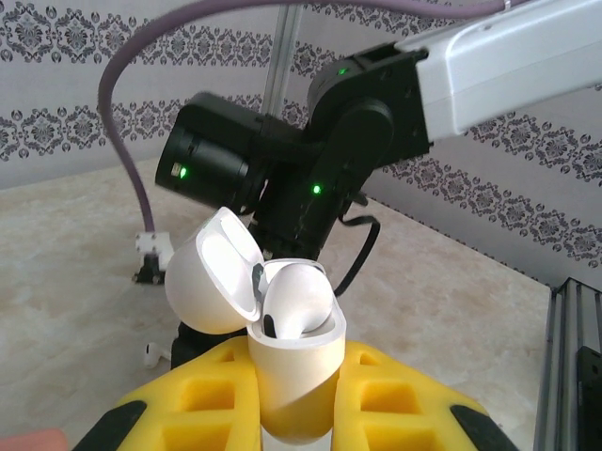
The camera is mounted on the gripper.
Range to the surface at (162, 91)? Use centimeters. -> It's about 67.4 cm away.
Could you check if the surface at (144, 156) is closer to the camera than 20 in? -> No
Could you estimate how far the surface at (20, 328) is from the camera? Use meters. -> Roughly 0.344 m.
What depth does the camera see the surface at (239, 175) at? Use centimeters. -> 23.5 cm or so.
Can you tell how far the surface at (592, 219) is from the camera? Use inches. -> It's about 24.7 in away.
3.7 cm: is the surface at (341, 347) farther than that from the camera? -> Yes
